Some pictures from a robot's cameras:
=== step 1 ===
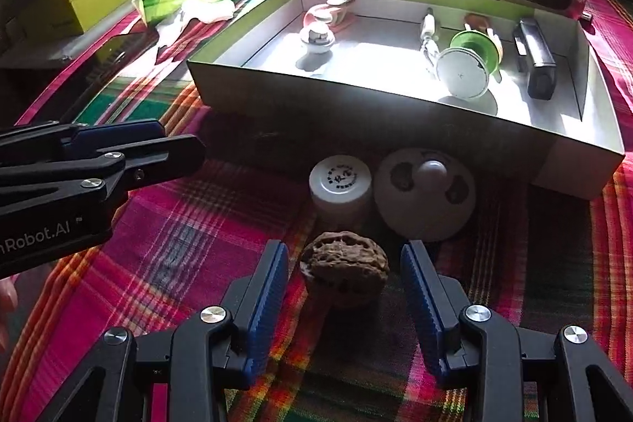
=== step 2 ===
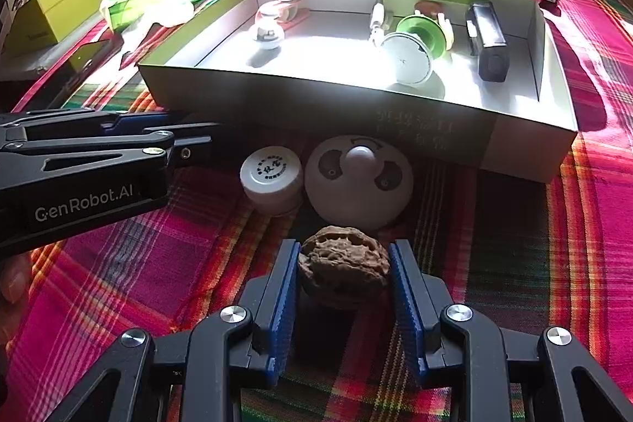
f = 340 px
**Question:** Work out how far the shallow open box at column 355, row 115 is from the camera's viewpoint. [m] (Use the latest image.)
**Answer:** 0.151 m

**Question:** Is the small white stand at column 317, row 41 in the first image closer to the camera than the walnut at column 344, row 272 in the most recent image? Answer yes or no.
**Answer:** No

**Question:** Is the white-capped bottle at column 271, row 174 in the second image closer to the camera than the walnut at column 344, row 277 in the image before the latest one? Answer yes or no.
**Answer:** No

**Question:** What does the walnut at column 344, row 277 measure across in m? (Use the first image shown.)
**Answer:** 0.031 m

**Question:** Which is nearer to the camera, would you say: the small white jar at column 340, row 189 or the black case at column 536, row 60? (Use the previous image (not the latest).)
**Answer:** The small white jar

